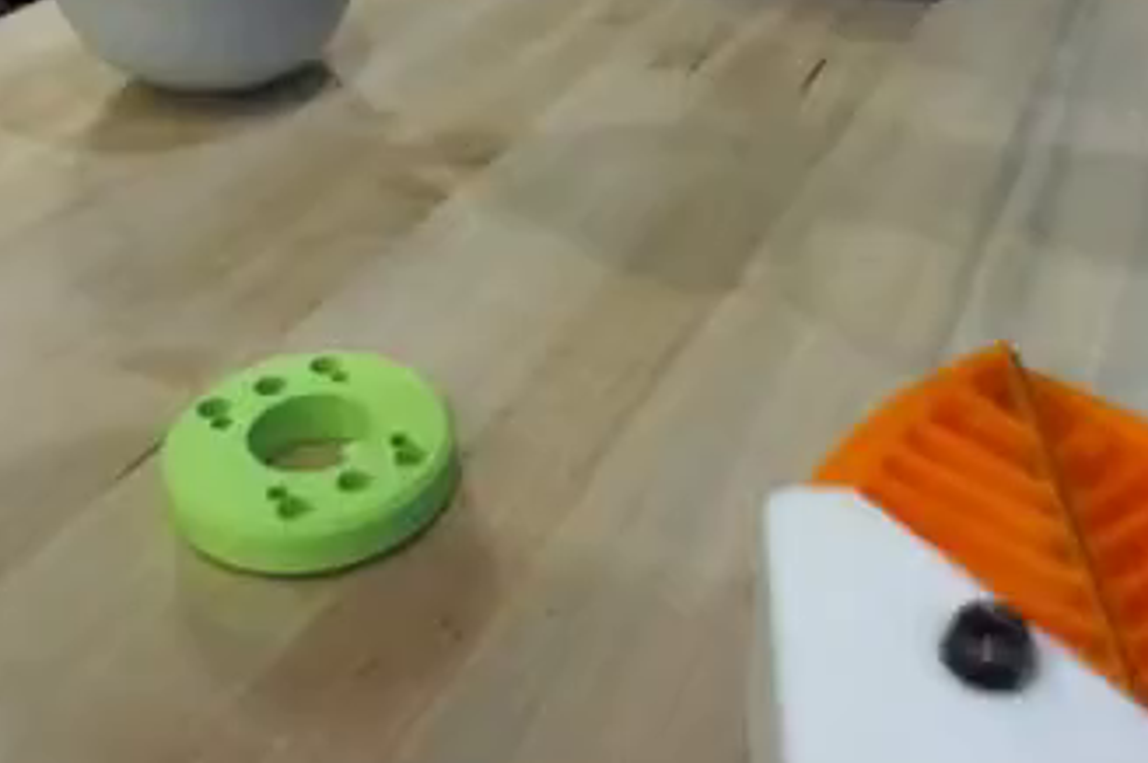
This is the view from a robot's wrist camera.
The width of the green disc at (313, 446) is 0.09 m.
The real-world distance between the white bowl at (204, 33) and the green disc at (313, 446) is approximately 0.25 m.
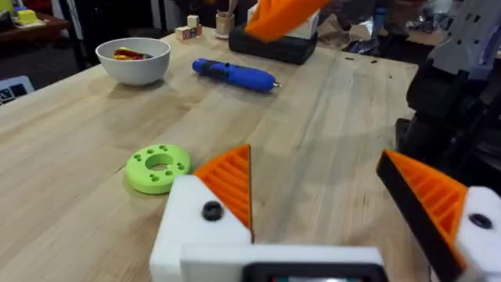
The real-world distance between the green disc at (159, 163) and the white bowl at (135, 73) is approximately 0.25 m.
